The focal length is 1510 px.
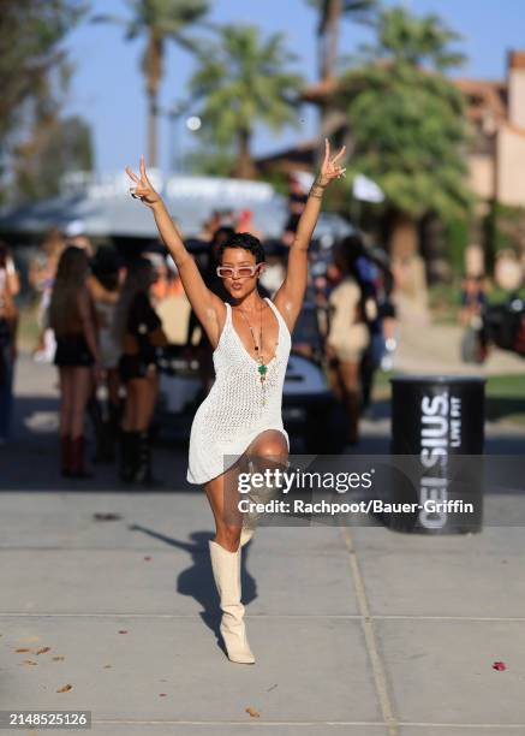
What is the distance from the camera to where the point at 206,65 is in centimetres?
6662

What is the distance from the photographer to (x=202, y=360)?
11.7 metres

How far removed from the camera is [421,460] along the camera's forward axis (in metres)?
9.13

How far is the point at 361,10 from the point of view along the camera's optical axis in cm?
5944

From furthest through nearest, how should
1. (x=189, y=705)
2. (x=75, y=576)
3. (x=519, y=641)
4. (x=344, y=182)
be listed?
(x=344, y=182)
(x=75, y=576)
(x=519, y=641)
(x=189, y=705)

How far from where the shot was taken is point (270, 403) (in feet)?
20.1

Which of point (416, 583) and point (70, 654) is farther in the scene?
point (416, 583)

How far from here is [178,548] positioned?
8.84m

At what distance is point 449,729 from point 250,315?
1847mm

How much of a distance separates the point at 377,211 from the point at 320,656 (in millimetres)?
50201

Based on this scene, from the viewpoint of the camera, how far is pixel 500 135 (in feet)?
216

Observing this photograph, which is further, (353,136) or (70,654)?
(353,136)

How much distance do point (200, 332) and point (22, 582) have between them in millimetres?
5010

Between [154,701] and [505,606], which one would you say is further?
[505,606]

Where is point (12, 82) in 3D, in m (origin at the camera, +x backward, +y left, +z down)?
(-33.91, 5.61, -6.40)

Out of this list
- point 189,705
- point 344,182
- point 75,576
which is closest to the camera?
point 189,705

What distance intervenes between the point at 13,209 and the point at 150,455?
34.3 metres

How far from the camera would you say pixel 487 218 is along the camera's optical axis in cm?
6319

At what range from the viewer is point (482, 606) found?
7.36m

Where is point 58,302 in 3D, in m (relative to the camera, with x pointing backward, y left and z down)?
(-11.19, 1.51, -0.48)

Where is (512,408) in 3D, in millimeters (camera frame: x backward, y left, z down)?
(-17141, -2834, 456)

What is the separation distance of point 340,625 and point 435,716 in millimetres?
1433

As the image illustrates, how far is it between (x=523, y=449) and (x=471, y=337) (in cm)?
815
